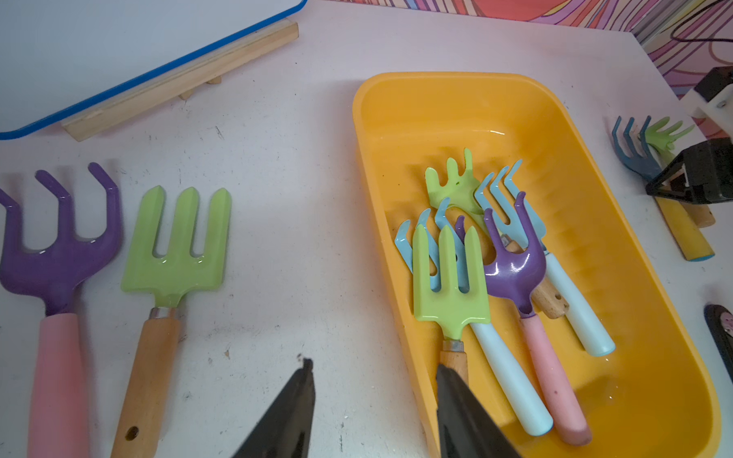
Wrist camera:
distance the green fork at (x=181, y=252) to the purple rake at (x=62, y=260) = 8 cm
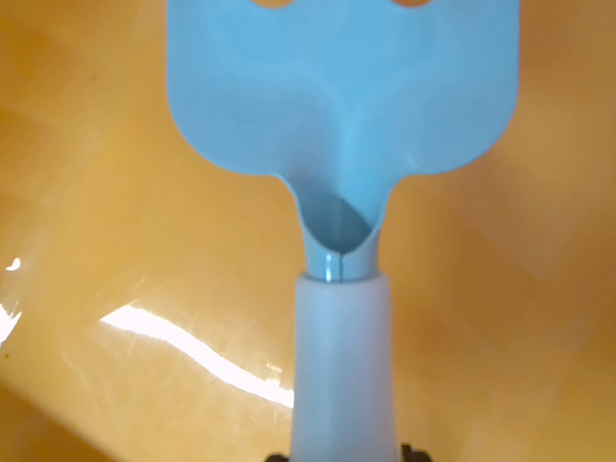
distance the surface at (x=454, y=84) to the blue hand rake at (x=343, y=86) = 2 cm
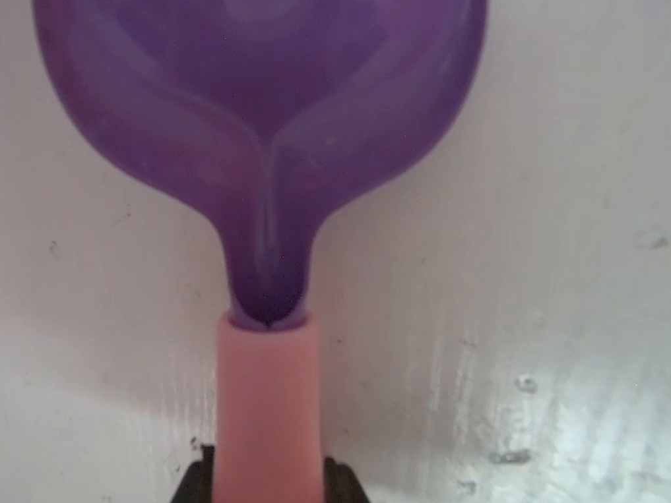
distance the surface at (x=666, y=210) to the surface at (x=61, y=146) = 12 cm
